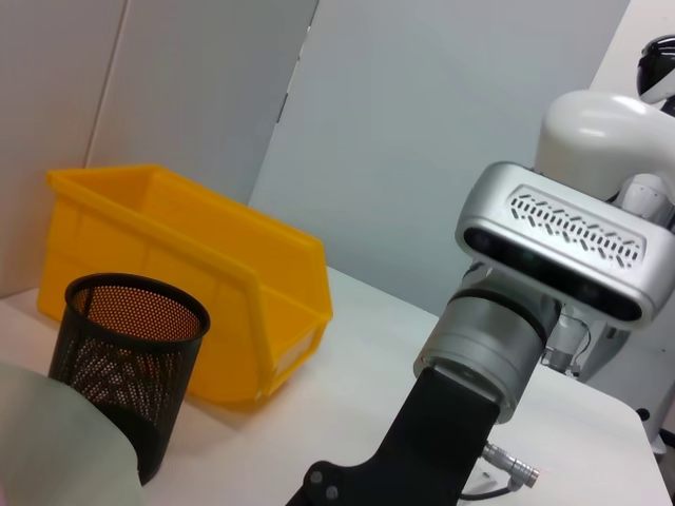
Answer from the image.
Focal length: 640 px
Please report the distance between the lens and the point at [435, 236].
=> Roughly 0.959m from the viewpoint.
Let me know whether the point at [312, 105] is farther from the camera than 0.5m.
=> yes
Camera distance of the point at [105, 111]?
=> Its depth is about 0.554m.
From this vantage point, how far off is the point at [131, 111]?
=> Approximately 0.587m.
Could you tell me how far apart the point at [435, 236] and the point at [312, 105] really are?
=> Just about 0.263m.
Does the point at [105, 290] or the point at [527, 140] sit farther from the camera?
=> The farther one is the point at [527, 140].
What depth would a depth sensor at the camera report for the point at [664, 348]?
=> I'd estimate 2.014m.
